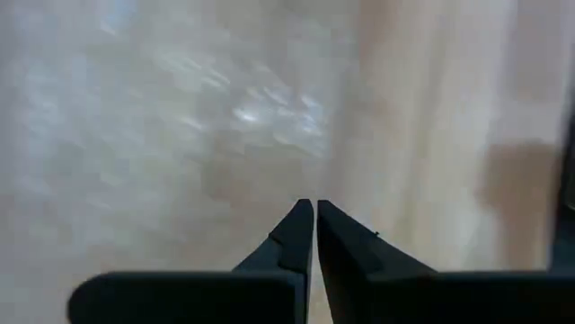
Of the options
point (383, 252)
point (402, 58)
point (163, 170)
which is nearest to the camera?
point (383, 252)

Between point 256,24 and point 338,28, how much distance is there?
4.0 centimetres

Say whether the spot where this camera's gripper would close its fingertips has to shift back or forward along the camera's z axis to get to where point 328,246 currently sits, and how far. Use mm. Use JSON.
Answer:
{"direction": "back", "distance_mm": 25}

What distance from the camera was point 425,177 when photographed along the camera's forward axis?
14.8 centimetres

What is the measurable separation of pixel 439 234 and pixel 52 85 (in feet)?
0.607

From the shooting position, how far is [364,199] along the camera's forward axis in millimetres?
140

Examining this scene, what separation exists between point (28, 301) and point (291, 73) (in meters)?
0.136

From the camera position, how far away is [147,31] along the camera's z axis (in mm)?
120

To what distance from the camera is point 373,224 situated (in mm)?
140

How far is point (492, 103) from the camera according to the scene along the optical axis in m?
0.161

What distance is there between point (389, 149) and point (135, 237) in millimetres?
120

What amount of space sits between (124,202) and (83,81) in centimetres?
5.0

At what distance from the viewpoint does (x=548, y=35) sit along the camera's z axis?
0.171m

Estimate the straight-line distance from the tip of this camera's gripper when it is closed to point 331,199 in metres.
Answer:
0.028

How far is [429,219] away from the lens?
0.486ft

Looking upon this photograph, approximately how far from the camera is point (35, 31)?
0.110 metres

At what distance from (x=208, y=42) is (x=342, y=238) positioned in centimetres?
10.1

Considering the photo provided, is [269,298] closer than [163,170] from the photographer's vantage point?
Yes

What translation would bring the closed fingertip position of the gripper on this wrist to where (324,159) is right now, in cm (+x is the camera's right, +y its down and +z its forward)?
(0.6, -2.2, 2.6)

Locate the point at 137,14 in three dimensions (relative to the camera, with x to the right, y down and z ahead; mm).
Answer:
(-63, -62, 119)

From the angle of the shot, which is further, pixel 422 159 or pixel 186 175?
pixel 422 159

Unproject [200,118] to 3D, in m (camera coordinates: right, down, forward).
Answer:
(-0.038, -0.020, 0.123)

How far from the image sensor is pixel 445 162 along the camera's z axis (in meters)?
0.152

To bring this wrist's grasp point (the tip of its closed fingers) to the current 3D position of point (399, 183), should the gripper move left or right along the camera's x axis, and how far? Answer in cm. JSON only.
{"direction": "right", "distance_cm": 4.4}

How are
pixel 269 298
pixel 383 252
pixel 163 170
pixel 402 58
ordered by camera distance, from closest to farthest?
1. pixel 269 298
2. pixel 383 252
3. pixel 163 170
4. pixel 402 58

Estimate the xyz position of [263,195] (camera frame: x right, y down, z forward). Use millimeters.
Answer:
(-12, 13, 128)

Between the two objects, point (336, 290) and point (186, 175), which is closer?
point (336, 290)
